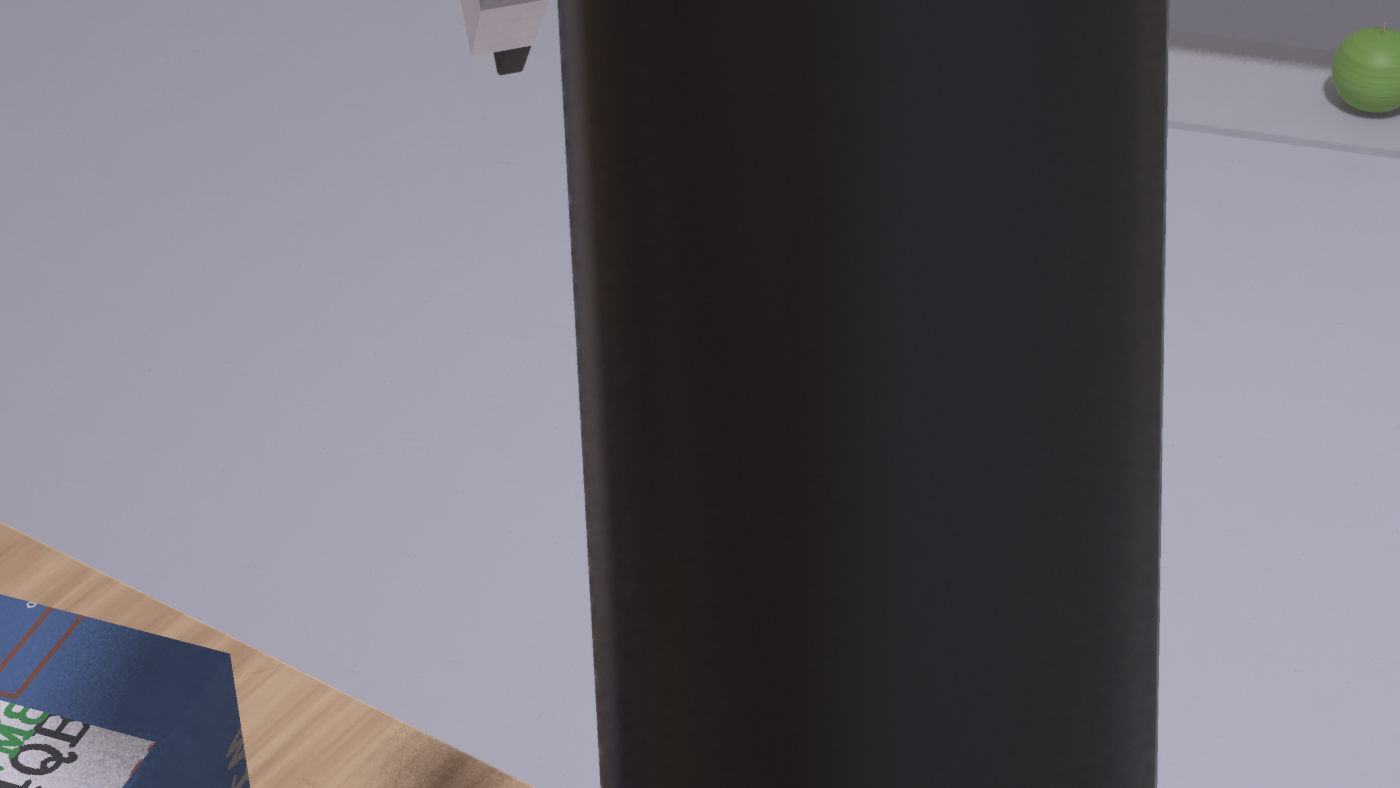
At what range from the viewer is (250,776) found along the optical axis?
69.2 cm

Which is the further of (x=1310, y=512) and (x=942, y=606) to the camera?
(x=1310, y=512)

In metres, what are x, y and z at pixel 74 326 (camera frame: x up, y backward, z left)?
(0.052, -2.069, 0.486)

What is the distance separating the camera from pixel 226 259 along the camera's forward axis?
7.028ft

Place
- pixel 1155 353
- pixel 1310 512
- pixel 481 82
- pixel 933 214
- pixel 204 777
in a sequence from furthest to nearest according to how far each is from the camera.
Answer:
pixel 481 82 → pixel 1310 512 → pixel 204 777 → pixel 1155 353 → pixel 933 214

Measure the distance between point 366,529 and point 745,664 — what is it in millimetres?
1586

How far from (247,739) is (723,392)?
1.430ft

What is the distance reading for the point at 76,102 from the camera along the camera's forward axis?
7.678 feet

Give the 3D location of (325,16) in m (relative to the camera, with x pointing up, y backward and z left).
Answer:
(0.349, -2.462, 0.346)

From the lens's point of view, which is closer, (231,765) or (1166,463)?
(231,765)

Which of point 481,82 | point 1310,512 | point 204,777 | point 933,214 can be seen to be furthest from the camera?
point 481,82

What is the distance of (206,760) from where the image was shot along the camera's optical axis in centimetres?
48.7

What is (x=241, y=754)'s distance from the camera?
0.50 meters

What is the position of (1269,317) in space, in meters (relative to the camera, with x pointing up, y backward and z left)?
(0.060, -2.070, -0.443)

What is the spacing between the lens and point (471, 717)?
5.640 feet

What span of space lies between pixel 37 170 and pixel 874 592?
6.724 ft

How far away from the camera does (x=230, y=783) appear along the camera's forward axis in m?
0.50

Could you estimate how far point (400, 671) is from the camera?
69.06 inches

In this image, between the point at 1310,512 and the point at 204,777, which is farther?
the point at 1310,512

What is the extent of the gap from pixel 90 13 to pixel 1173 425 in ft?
3.65

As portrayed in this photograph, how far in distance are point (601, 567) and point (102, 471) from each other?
165.5 cm

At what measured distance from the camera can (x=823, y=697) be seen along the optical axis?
0.988ft
